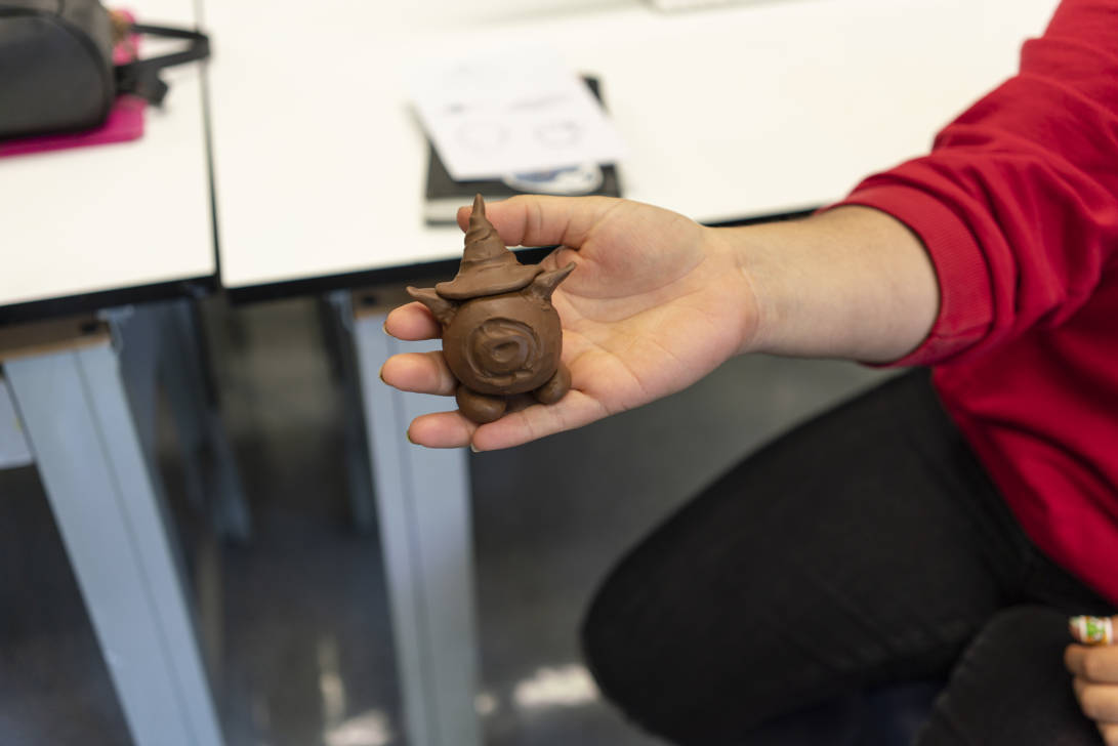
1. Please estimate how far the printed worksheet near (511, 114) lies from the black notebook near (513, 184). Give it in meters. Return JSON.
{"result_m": 0.14}
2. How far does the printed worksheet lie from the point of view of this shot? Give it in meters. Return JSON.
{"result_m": 1.40}
